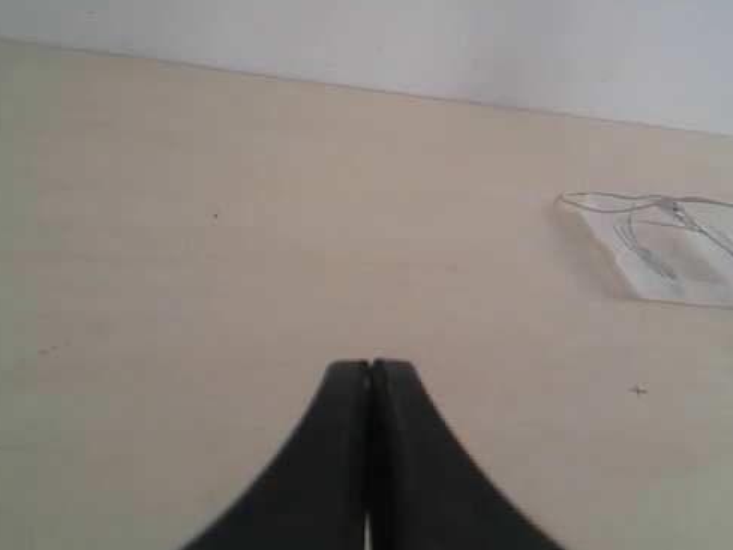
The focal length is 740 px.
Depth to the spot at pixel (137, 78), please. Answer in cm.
59.7 centimetres or so.
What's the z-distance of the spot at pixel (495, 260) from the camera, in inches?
It's 20.1 inches away.
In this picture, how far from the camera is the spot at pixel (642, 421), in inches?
Somewhere near 16.3 inches.
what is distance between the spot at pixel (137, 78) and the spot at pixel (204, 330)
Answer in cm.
They're about 30.0 centimetres apart.
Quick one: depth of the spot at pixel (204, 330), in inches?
Around 15.3 inches.
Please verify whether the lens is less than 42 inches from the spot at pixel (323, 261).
Yes.
